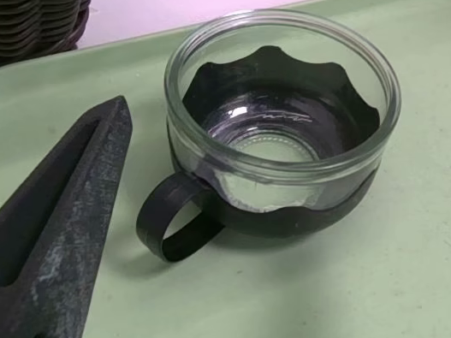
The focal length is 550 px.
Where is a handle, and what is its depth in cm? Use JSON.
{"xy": [179, 190], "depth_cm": 17.6}
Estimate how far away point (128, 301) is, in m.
0.18
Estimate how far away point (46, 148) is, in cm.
21.5
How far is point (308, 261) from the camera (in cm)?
19.7
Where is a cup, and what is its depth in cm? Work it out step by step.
Pixel: (278, 81)
Edges: (255, 235), (297, 12)
Size in the image = sqrt((297 - 255)**2 + (235 - 12)**2) = 227 px
Actual size ~ 8.4 cm
Depth = focal length * actual size / size in the image = 550 * 8.4 / 227 = 20.4 cm
